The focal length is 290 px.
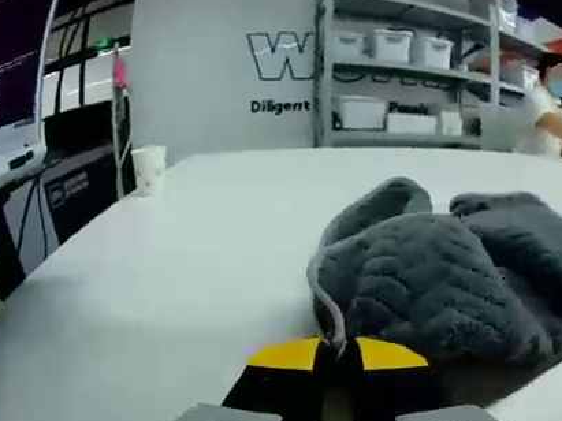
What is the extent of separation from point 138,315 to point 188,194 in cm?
32.1

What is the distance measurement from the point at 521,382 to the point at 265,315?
169 mm

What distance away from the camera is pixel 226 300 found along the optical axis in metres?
0.211

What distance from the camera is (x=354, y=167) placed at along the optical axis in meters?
0.649

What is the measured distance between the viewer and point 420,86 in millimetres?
2453

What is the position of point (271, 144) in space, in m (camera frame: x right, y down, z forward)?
(-0.097, -0.599, 2.596)

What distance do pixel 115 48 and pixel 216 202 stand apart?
249.5 cm

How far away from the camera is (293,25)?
2.268m

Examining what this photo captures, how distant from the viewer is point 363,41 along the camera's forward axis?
6.336 feet

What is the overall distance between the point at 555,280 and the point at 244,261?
26.7 centimetres

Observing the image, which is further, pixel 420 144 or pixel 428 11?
pixel 420 144

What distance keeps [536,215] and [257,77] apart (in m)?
2.531

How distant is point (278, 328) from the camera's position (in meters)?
0.179

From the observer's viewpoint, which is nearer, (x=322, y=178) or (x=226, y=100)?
(x=322, y=178)

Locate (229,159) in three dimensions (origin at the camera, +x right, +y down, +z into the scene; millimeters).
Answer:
(-155, -148, 836)

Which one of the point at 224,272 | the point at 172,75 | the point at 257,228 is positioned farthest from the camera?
the point at 172,75

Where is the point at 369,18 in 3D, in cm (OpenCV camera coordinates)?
(73.8, -179.5, 217.3)

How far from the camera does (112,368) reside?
141mm

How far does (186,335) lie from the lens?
17.4 cm

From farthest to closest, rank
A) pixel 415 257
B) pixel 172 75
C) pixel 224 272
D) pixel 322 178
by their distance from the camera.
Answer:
pixel 172 75, pixel 322 178, pixel 224 272, pixel 415 257

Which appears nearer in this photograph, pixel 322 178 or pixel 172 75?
pixel 322 178

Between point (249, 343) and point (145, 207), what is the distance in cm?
35.8

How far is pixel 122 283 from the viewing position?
234mm
